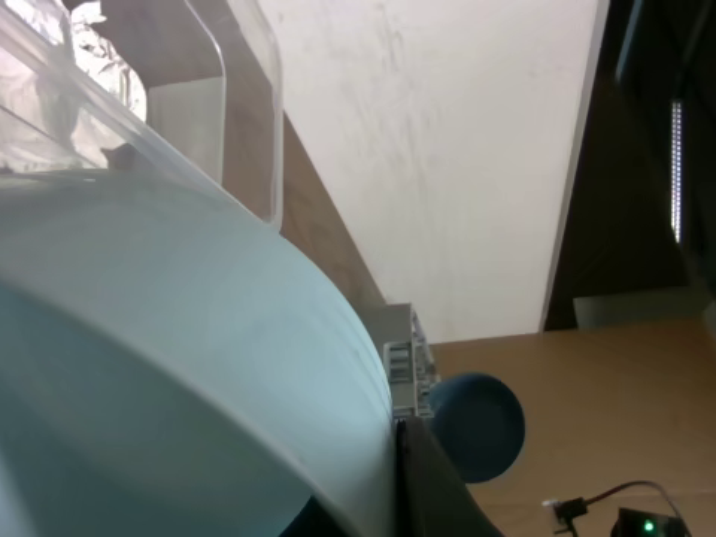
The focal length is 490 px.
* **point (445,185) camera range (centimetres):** 71.0
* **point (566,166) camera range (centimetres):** 67.6
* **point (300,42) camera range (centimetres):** 50.0
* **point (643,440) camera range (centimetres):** 108.9
